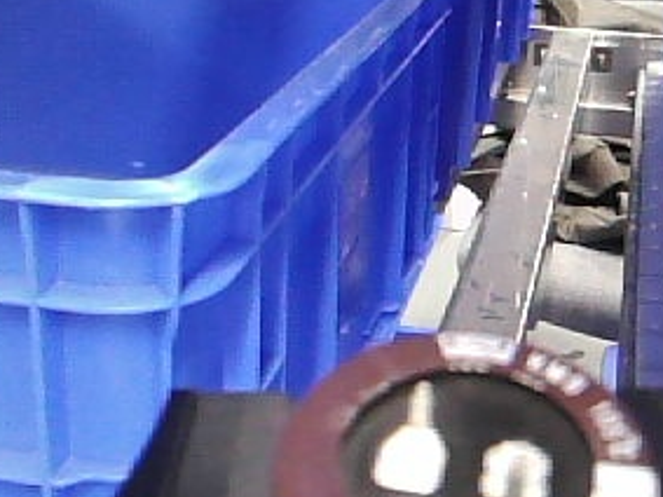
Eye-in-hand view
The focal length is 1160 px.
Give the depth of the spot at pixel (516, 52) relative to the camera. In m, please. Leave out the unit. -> 0.998
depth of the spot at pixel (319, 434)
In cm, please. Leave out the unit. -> 9.1
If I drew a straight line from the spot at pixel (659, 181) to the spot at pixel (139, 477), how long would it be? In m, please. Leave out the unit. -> 0.730
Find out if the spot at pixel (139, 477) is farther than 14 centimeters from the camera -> no
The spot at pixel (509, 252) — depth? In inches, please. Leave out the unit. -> 23.7
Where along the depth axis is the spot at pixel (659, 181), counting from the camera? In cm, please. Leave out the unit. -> 78.3
